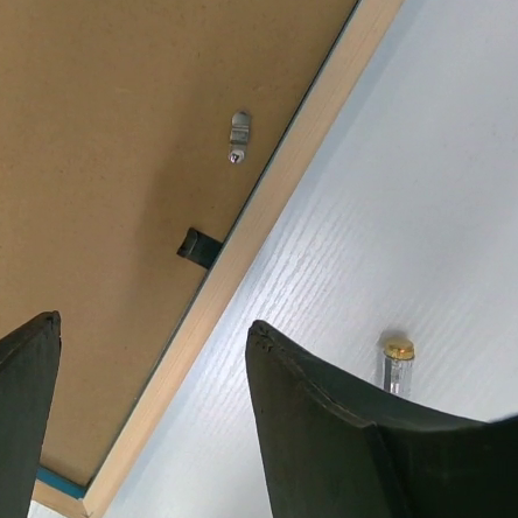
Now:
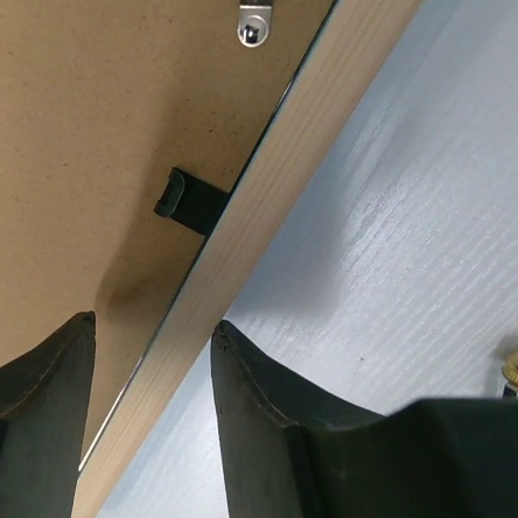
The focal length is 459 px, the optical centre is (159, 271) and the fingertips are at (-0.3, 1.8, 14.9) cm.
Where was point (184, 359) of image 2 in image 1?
[193, 351]
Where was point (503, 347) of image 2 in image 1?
[383, 337]
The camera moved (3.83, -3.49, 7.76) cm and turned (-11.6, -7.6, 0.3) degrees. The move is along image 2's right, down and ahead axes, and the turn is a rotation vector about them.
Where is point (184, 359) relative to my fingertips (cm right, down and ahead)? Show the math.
In image 1: (193, 351)
Lens distortion: small
With the camera's turn undone = (193, 351) rotated by (11.6, 7.6, -0.3) degrees = (255, 257)
Parallax in y = 257 − 359 = -102 px
Pixels from centre = 257 − 271 = -14 px
Depth = (focal length × move down − pixels from centre × move ahead) / parallax = (459 × (-3.49) − (-14) × 7.76) / (-102) = (-1601.91 − (-108.64)) / (-102) = -1493.27 / (-102) = 14.6 cm
Right of the camera = (x − centre x) × depth / focal length = (184 − 159) × 14.6 / 459 = 0.8 cm
Down from the camera = (y − centre y) × depth / focal length = (359 − 271) × 14.6 / 459 = 2.8 cm
Offset = (right, down, depth) − fingertips = (0.8, 2.8, 14.6) − (-0.3, 1.8, 14.9) = (1.1, 1.0, -0.3) cm
Between the fingers? yes
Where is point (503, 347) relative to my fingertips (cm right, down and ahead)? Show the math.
In image 1: (383, 337)
Lens distortion: small
With the camera's turn undone = (383, 337) rotated by (11.6, 7.6, -0.3) degrees = (462, 244)
Parallax in y = 244 − 347 = -103 px
Pixels from centre = 244 − 271 = -27 px
Depth = (focal length × move down − pixels from centre × move ahead) / parallax = (459 × (-3.49) − (-27) × 7.76) / (-103) = (-1601.91 − (-209.52)) / (-103) = -1392.39 / (-103) = 13.5 cm
Right of the camera ≈ 10.3 cm
Down from the camera ≈ 2.3 cm
Offset = (right, down, depth) − fingertips = (10.3, 2.3, 13.5) − (-0.3, 1.8, 14.9) = (10.6, 0.5, -1.4) cm
Between the fingers? no
